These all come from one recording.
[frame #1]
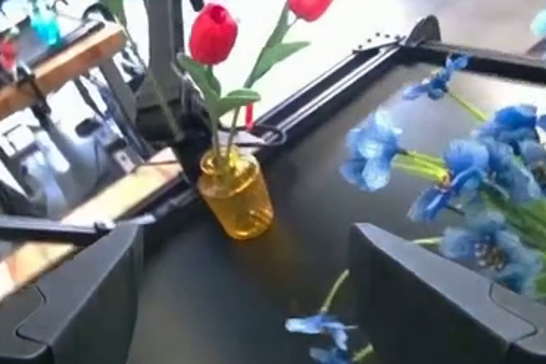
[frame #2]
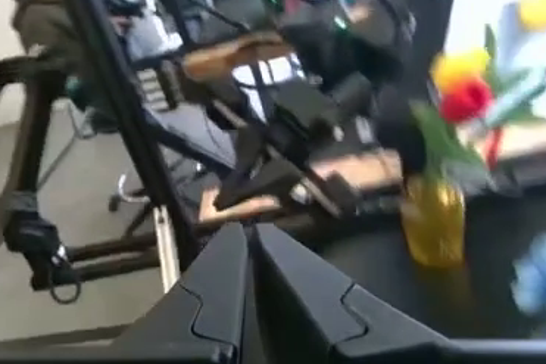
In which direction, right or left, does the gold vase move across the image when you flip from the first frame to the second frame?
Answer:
right
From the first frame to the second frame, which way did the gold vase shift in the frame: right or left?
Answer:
right
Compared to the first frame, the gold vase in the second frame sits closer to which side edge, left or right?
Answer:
right
